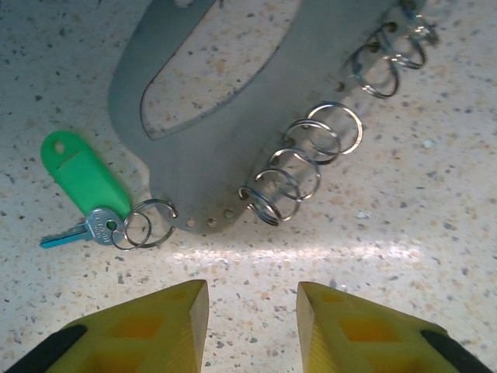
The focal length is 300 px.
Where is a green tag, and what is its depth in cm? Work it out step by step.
Location: (67, 157)
Edges: (49, 135), (108, 208)
Apparent size = √((108 - 49)² + (208 - 135)²) = 94 px
Real size ≈ 4.0 cm
Distance from the camera = focal length × real size / apparent size = 300 × 4.0 / 94 = 12.8 cm
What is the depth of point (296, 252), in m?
0.14
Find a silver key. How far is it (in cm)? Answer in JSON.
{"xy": [102, 221], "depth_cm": 13.4}
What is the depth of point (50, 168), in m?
0.13
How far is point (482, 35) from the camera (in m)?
0.12
